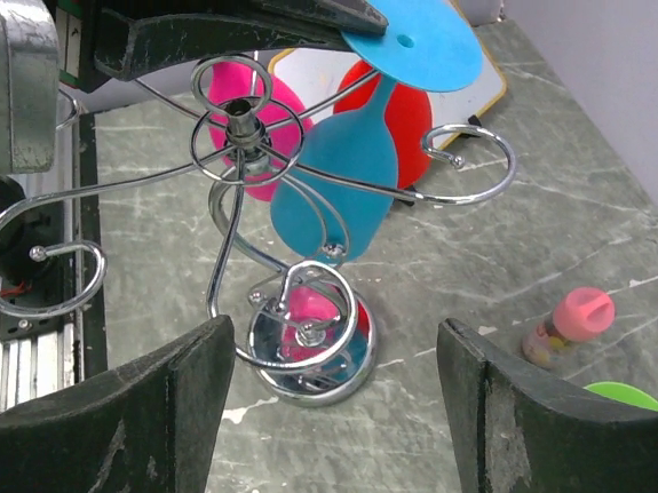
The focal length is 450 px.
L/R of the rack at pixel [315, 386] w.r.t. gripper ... Left.
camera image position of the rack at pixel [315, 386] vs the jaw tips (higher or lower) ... Lower.
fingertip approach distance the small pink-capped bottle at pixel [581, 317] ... 129 millimeters.
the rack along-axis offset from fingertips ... 122 millimeters.
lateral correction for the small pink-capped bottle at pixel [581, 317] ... Right.
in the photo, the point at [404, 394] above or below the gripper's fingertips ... Below.
